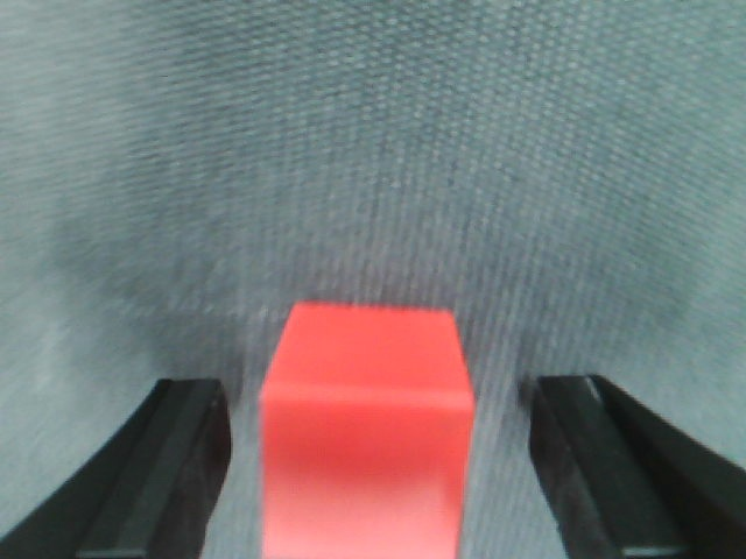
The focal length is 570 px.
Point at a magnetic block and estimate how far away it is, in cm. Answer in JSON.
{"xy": [365, 430], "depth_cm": 9.0}
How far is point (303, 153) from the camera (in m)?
0.10
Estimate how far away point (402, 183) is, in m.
0.10
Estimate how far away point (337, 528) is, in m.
0.10
